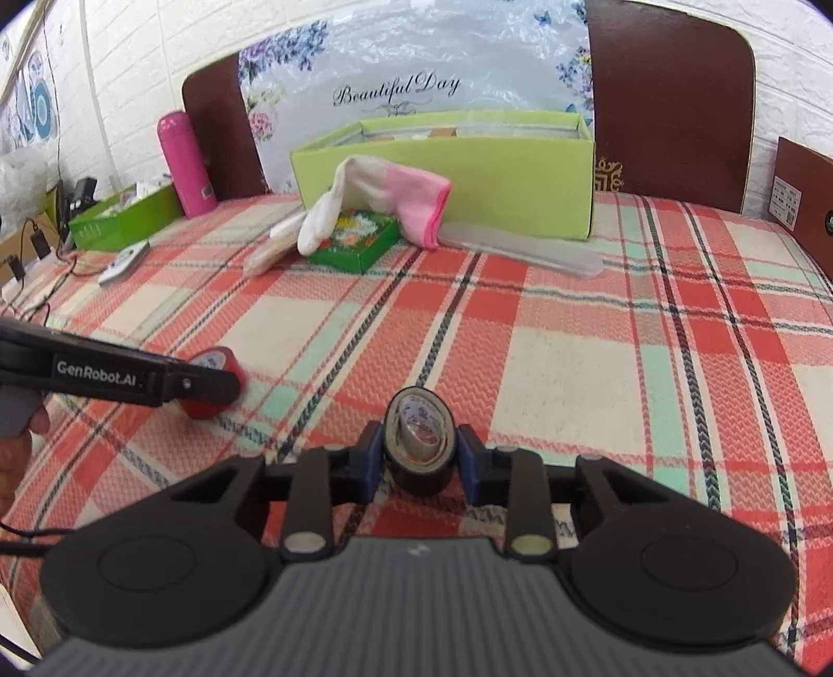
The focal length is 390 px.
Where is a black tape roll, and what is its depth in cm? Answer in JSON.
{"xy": [417, 419], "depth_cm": 13.7}
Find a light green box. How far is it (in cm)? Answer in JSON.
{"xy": [530, 182], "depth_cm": 28.3}
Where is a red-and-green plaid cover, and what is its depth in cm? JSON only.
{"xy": [686, 365], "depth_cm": 18.8}
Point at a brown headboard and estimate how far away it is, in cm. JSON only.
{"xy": [672, 76], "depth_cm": 28.6}
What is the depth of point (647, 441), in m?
0.157
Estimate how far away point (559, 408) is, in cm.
18.3
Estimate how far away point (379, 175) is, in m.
0.298
